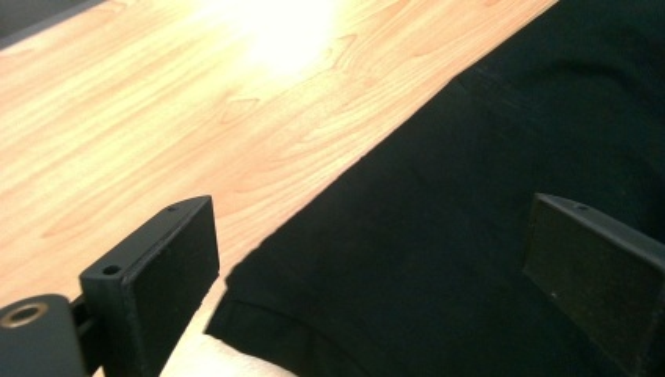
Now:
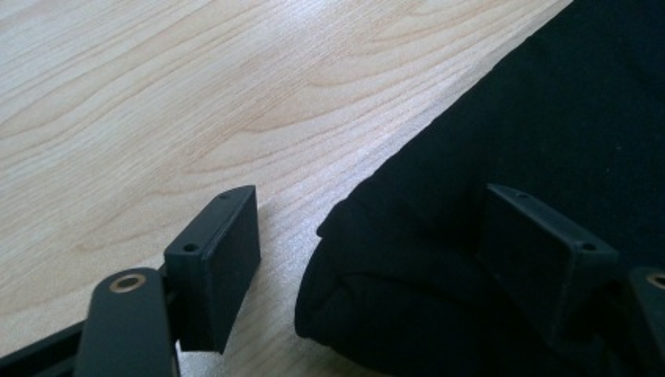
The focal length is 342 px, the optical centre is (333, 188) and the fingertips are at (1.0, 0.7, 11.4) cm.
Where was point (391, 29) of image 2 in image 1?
[286, 152]
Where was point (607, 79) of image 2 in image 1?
[405, 180]
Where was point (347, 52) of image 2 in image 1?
[259, 169]
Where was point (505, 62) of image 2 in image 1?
[346, 173]
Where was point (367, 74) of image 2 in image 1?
[270, 182]
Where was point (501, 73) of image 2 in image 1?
[341, 182]
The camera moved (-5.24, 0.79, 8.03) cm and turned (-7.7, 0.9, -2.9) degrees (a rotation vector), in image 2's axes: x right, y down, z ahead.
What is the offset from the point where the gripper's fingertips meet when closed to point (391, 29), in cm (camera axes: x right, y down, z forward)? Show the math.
Same point in image 1: (286, 152)
Lens distortion: small
Without the rotation = (286, 152) rotated by (7.7, -0.9, 2.9) degrees = (282, 102)
Disparity in x = 282 - 391 = -109 px
Pixels from centre = 282 - 333 = -51 px
Depth = (focal length · move right - pixels from centre · move ahead) / disparity = (342 · (-5.24) - (-51) · 8.03) / (-109) = (-1792.08 - (-409.53)) / (-109) = -1382.55 / (-109) = 12.7 cm
Right of the camera = (x - centre x) · depth / focal length = (391 - 333) · 12.7 / 342 = 2.2 cm
Down from the camera = (y - centre y) · depth / focal length = (29 - 188) · 12.7 / 342 = -5.9 cm
From the fingertips = (right, down, depth) - fingertips = (2.2, -5.9, 12.7) - (1.0, 0.7, 11.4) = (1.2, -6.6, 1.3) cm
Between the fingers? no
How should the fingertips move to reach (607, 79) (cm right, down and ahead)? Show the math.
Same point in image 1: (405, 180)
Lens distortion: small
Without the rotation = (405, 180) rotated by (7.7, -0.9, 2.9) degrees = (402, 137)
Disparity in x = 402 - 607 = -205 px
Pixels from centre = 402 - 333 = 69 px
Depth = (focal length · move right - pixels from centre · move ahead) / disparity = (342 · (-5.24) - 69 · 8.03) / (-205) = (-1792.08 - 554.07) / (-205) = -2346.15 / (-205) = 11.4 cm
Right of the camera ≈ 9.3 cm
Down from the camera ≈ -3.7 cm
From the fingertips = (right, down, depth) - fingertips = (9.3, -3.7, 11.4) - (1.0, 0.7, 11.4) = (8.3, -4.4, 0.0) cm
Between the fingers? no
